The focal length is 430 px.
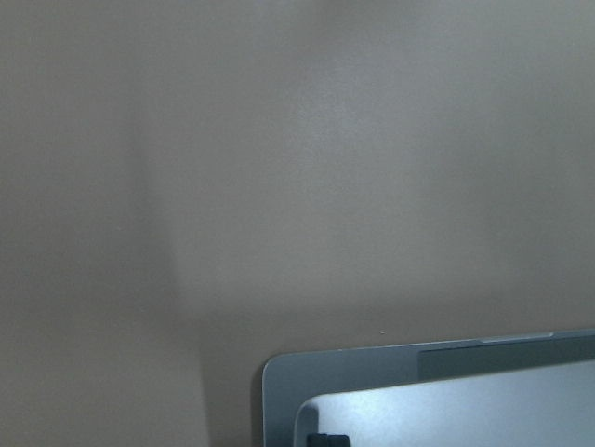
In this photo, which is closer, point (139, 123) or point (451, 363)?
point (139, 123)

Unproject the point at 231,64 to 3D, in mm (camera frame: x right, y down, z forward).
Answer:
(-36, -86, 232)

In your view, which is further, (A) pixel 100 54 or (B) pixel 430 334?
(B) pixel 430 334

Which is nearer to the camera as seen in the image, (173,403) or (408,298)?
(173,403)

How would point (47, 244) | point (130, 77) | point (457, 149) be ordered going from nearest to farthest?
point (47, 244)
point (130, 77)
point (457, 149)

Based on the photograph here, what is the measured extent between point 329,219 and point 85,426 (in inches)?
5.94

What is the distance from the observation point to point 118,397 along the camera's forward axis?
0.632ft

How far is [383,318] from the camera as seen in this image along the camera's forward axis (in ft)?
0.783

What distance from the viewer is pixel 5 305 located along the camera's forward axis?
0.184m

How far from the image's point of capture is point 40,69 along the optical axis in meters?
0.202

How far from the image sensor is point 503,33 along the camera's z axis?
299 mm

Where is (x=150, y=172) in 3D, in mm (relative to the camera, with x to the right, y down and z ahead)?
(-72, -26, 211)

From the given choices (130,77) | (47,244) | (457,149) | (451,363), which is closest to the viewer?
(47,244)

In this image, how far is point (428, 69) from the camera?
0.897 ft

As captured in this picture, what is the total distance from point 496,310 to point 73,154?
0.249 meters

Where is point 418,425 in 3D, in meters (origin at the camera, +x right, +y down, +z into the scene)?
(0.063, 0.103, 0.224)

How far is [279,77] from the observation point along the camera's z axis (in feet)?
0.786

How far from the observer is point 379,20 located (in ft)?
0.875

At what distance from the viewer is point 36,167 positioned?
0.195 m

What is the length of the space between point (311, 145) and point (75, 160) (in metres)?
0.119

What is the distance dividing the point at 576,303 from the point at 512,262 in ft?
0.188

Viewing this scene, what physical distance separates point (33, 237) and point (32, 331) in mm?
40

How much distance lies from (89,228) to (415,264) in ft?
0.566
